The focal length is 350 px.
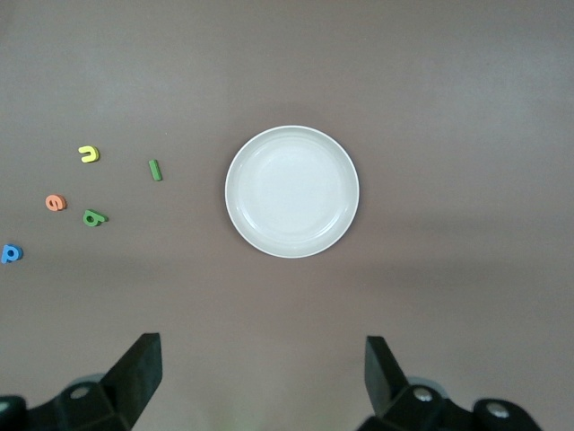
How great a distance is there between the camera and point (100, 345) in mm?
601

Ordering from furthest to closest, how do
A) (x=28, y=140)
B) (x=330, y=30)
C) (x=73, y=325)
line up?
1. (x=73, y=325)
2. (x=28, y=140)
3. (x=330, y=30)

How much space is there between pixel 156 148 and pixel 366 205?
13.15 inches

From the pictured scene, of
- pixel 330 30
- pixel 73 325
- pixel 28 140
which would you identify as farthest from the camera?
pixel 73 325

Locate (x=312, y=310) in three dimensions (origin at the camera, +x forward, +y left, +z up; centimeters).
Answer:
(58.0, -3.9, -15.6)

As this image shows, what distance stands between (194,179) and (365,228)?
0.914ft

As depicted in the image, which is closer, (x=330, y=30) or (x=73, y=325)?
(x=330, y=30)

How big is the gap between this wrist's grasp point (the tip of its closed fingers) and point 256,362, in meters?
0.482

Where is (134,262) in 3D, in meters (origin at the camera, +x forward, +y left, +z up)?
(0.568, 0.255, -0.075)

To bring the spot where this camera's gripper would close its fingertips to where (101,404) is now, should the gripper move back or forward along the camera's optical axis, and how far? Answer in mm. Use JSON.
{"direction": "back", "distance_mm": 61}

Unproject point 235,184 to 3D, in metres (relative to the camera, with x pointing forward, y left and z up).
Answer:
(0.524, 0.081, 0.049)

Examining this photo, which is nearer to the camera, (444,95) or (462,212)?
(444,95)

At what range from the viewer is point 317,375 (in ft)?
1.990

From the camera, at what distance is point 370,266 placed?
56.2 centimetres

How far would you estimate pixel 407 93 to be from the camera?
505 mm

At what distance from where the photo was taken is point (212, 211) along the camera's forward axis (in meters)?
0.548

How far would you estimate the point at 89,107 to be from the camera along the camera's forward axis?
1.689 ft

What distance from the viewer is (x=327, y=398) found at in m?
0.616

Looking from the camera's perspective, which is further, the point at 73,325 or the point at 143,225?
the point at 73,325

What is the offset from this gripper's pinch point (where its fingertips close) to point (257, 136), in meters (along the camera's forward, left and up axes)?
(0.338, 0.035, 0.176)

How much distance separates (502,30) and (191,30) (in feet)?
1.447

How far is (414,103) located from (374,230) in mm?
198

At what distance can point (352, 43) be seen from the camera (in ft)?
1.614

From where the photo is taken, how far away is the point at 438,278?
0.564 m

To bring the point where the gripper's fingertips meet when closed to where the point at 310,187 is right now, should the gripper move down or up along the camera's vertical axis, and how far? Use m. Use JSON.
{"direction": "up", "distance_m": 0.105}

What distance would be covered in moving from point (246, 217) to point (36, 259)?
1.181ft

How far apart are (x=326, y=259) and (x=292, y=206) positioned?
10.2 cm
